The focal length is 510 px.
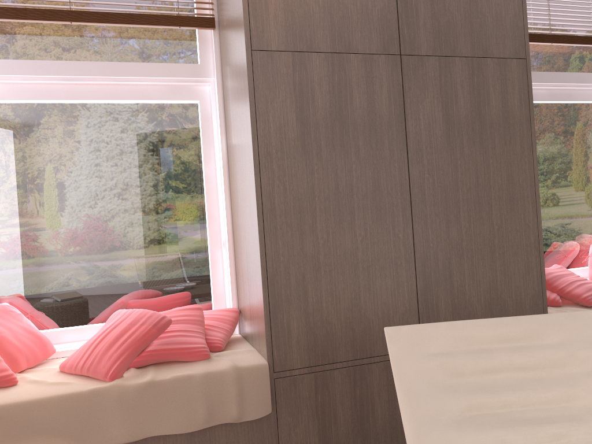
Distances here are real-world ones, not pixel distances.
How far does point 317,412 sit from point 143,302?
1.08 m

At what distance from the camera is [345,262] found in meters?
2.19

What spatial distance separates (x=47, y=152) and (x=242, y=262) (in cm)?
110

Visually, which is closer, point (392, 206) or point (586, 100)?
point (392, 206)

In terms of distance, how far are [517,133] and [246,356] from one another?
64.5 inches

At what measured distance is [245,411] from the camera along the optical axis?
202 centimetres

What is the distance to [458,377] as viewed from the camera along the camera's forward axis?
1.46 m

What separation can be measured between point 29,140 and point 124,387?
1345mm

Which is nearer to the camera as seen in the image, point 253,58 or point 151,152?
point 253,58

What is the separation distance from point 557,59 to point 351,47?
1.89 meters

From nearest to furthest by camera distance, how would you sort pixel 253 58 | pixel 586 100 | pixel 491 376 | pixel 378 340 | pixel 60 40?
pixel 491 376
pixel 253 58
pixel 378 340
pixel 60 40
pixel 586 100

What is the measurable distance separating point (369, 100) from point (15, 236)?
5.87ft

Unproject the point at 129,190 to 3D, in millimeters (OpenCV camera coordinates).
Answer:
(-852, -161, 2627)

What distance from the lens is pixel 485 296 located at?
2390mm

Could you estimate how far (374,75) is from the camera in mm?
2248

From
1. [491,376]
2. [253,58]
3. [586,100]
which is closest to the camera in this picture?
[491,376]

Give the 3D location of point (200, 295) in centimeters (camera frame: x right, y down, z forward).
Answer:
(-50, 39, 272)

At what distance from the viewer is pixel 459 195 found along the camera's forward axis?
2.36 metres

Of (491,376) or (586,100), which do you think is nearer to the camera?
(491,376)

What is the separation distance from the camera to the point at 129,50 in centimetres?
258

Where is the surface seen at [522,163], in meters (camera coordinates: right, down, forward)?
(1.09, -0.28, 2.47)

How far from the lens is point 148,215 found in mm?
2650

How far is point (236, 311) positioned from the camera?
102 inches
